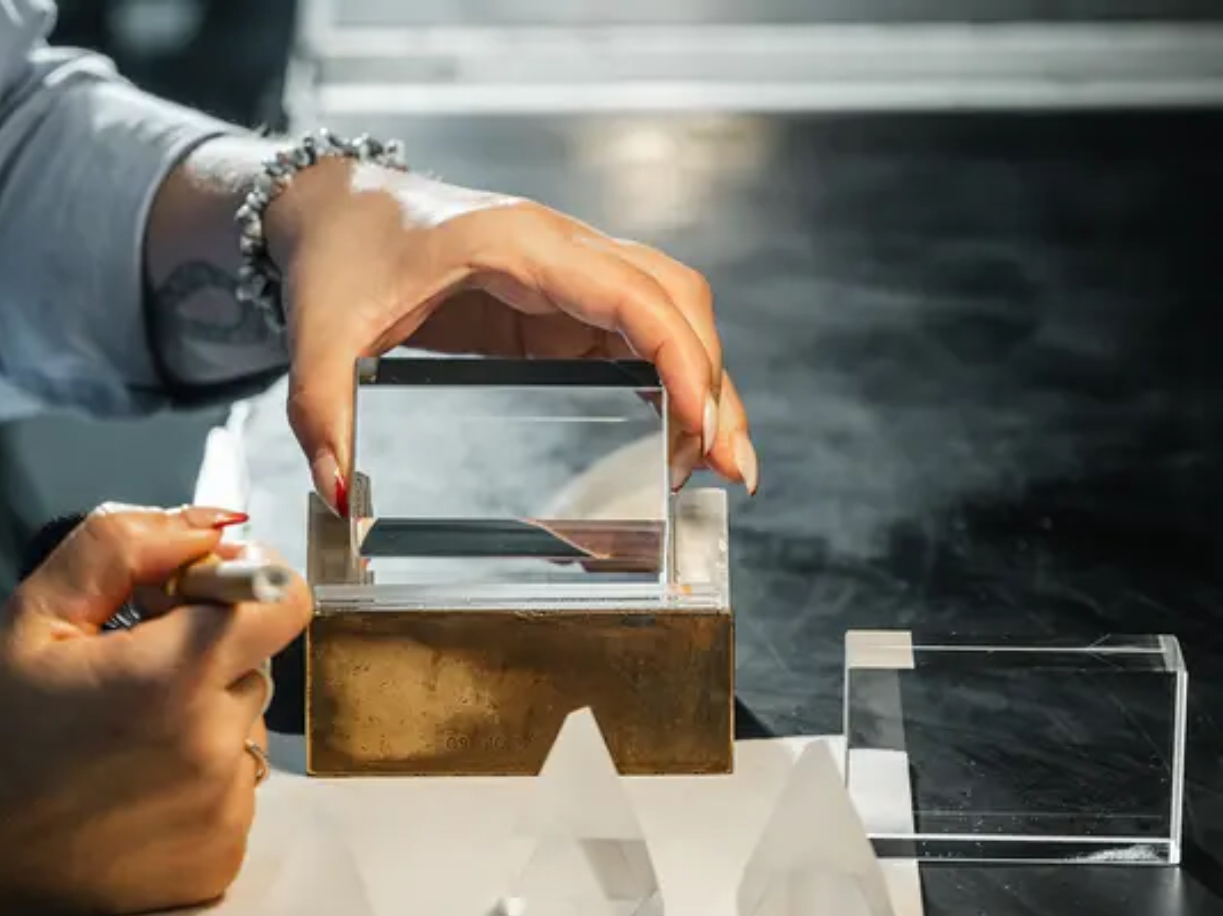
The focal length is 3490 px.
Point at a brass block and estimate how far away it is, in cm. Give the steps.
Pixel: (518, 672)
Edge pixels: (308, 676), (734, 662)
Apparent size = sqrt((734 - 308)^2 + (676 - 662)^2) = 426 px
Physical size ≈ 10.1 cm
Distance = focal length * physical size / apparent size = 3490 * 10.1 / 426 = 82.7 cm
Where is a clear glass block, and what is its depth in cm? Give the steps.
Pixel: (1018, 747)
Edge pixels: (846, 733), (1182, 756)
Apparent size = sqrt((1182 - 846)^2 + (756 - 733)^2) = 337 px
Physical size ≈ 7.8 cm
Distance = focal length * physical size / apparent size = 3490 * 7.8 / 337 = 80.8 cm
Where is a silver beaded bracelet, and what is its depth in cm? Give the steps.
Pixel: (271, 188)
Edge pixels: (237, 296), (342, 138)
Apparent size = sqrt((342 - 237)^2 + (296 - 138)^2) = 190 px
Physical size ≈ 5.5 cm
Distance = focal length * physical size / apparent size = 3490 * 5.5 / 190 = 101.0 cm
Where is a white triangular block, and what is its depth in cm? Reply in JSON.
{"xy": [816, 873], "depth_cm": 74.7}
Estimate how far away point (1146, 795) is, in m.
0.799
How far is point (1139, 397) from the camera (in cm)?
113.8
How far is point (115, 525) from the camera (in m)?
0.756
